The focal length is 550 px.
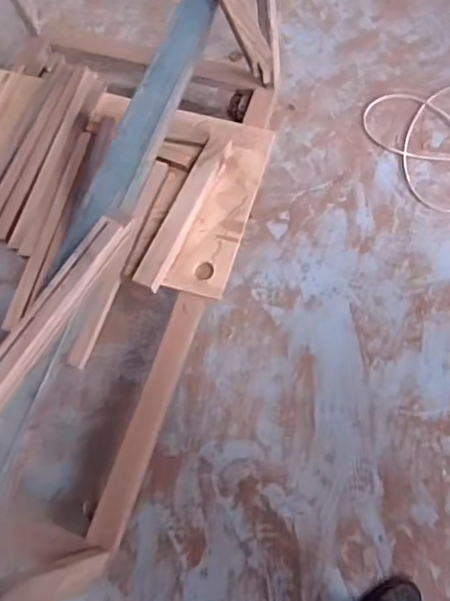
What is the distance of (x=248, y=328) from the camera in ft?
4.553

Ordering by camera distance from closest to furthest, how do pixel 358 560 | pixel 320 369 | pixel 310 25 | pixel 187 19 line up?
pixel 187 19 < pixel 358 560 < pixel 320 369 < pixel 310 25

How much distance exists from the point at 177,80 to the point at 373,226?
2.592ft

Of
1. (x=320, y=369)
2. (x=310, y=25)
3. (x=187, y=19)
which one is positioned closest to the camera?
(x=187, y=19)

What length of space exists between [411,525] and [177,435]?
537mm

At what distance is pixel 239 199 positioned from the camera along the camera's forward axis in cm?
130.1

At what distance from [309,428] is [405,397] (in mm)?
231

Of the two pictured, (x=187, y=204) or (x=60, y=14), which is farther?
(x=60, y=14)

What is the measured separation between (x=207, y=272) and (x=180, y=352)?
0.588 ft

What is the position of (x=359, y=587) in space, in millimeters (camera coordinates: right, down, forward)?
(276, 565, 1194)

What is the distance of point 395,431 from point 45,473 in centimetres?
77.4

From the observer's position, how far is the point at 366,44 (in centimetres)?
154.8

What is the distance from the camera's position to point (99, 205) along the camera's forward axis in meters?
0.723

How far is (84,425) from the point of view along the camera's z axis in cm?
139.0

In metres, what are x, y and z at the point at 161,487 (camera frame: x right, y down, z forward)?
(-0.131, 0.392, 1.290)

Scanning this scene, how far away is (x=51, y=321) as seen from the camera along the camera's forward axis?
26.26 inches

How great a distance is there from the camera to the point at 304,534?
1.241 meters

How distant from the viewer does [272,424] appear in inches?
51.88

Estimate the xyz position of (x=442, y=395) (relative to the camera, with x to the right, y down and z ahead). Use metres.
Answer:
(0.501, 0.214, 1.274)

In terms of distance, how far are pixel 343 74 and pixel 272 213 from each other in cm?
48.5

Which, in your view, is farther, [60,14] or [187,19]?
[60,14]

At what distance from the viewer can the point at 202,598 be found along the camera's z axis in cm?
122.9

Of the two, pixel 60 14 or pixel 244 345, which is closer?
pixel 244 345
